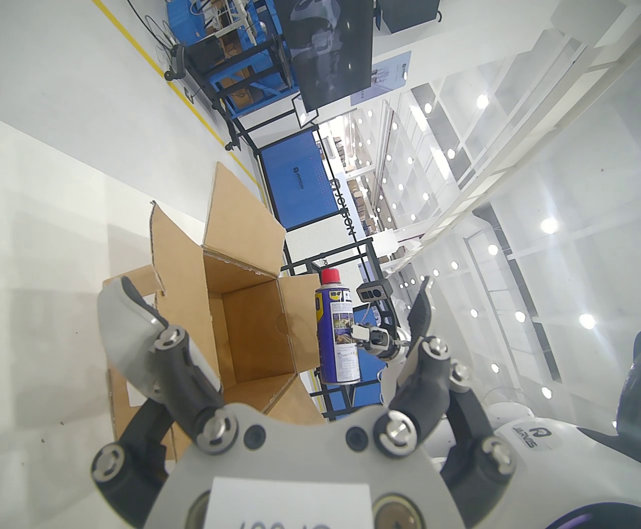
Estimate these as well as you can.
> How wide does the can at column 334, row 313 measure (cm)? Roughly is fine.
Around 6 centimeters, I'd say.
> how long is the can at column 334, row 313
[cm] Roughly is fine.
19 centimeters.
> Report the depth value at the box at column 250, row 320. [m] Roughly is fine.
0.53 meters.
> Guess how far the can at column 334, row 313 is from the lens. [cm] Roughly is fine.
Estimated at 40 centimeters.
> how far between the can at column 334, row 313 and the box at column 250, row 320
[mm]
~213 millimeters
